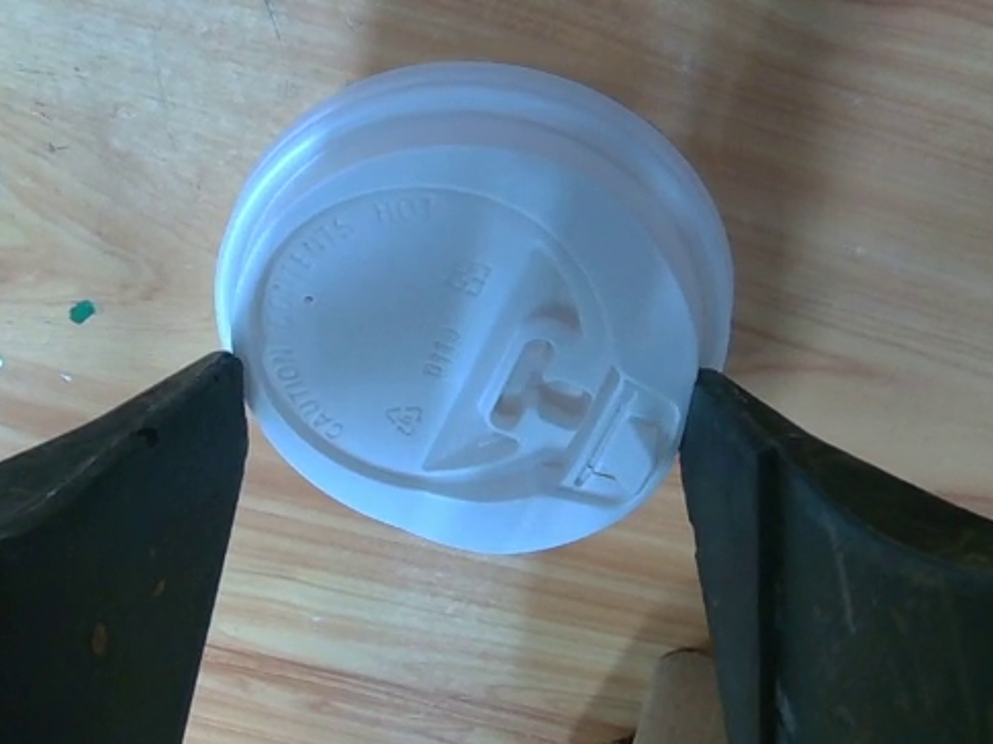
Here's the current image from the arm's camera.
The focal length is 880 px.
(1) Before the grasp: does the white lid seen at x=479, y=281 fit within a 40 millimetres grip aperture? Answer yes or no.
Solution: No
